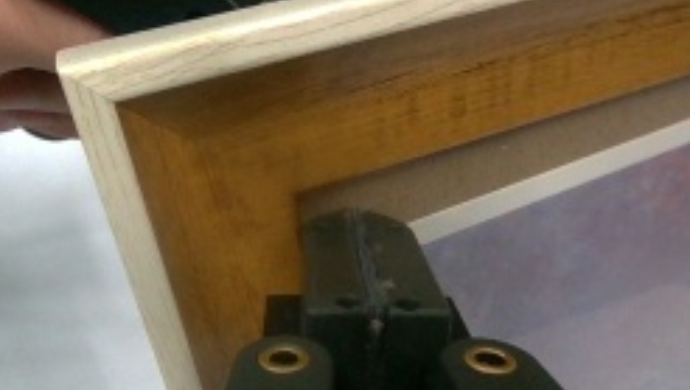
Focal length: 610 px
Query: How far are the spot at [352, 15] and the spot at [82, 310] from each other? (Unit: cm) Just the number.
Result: 21.3
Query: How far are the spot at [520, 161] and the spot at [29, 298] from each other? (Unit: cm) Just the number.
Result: 22.4
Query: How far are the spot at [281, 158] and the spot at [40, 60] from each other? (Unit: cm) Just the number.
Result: 6.1
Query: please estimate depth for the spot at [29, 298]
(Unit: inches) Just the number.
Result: 10.3
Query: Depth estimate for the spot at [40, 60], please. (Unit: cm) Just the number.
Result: 13.2
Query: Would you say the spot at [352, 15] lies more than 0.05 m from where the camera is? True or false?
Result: True
